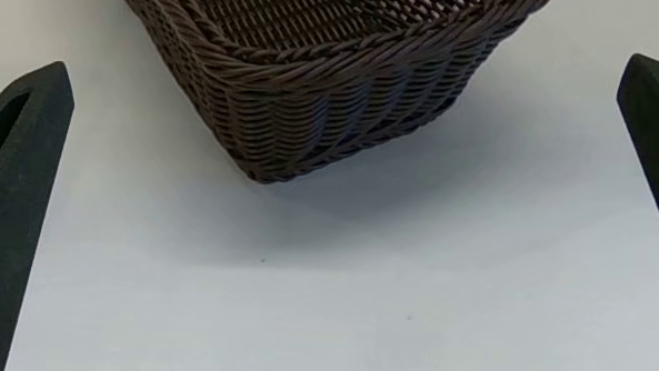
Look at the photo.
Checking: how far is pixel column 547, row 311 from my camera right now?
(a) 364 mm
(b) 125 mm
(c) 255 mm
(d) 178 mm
a
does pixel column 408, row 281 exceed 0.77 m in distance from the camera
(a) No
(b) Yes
a
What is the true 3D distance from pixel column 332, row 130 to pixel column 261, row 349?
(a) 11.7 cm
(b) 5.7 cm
a
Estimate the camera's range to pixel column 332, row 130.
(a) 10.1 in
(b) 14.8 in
b
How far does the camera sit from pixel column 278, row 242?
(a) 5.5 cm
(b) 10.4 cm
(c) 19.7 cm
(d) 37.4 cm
d
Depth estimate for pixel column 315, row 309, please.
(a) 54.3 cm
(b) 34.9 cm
b
